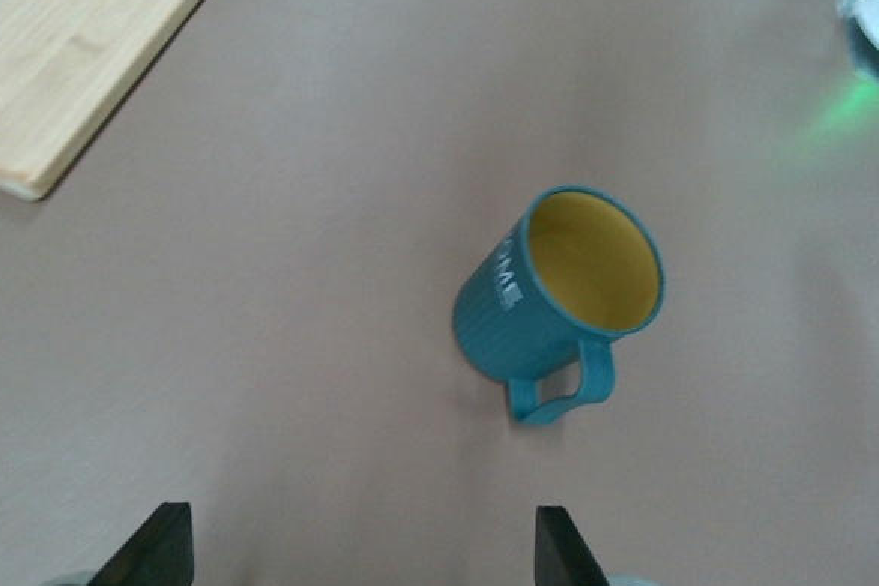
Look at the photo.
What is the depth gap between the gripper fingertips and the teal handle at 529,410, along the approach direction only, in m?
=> The teal handle at 529,410 is 0.166m ahead.
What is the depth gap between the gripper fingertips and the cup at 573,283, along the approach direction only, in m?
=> The cup at 573,283 is 0.175m ahead.
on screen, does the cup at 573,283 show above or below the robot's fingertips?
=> In the 2D image, the cup at 573,283 is above the robot's fingertips.
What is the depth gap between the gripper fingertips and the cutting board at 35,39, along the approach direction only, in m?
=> The cutting board at 35,39 is 0.180m ahead.
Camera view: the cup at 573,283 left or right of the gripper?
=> Right!
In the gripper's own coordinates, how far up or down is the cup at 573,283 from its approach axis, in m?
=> Shift 0.056m up.
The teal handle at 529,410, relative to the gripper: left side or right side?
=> I'd say right.
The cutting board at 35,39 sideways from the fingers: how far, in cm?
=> Approximately 19.9cm left.
